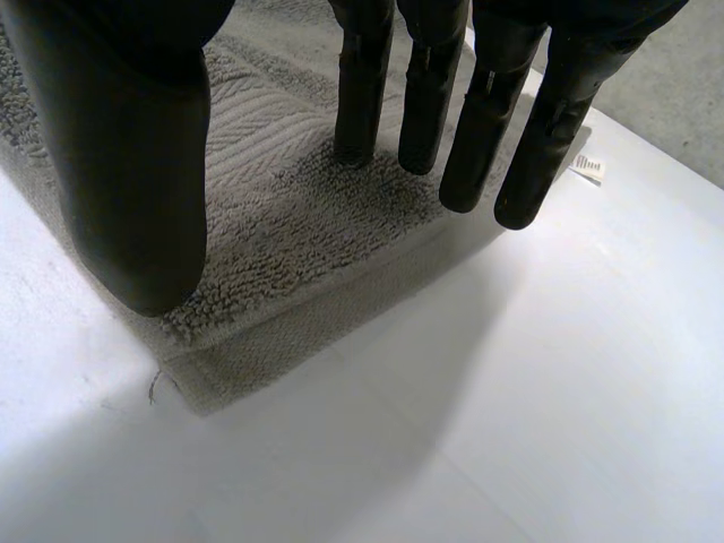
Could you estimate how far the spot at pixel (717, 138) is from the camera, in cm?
approximately 48.3 centimetres

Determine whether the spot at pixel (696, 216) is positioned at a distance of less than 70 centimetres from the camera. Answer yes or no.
yes

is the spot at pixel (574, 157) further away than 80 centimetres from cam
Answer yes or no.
no

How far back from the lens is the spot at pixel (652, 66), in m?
approximately 0.492 metres

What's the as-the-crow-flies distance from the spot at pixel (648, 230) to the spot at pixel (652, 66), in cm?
approximately 23.4 centimetres

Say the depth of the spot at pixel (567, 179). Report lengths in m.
approximately 0.388 metres

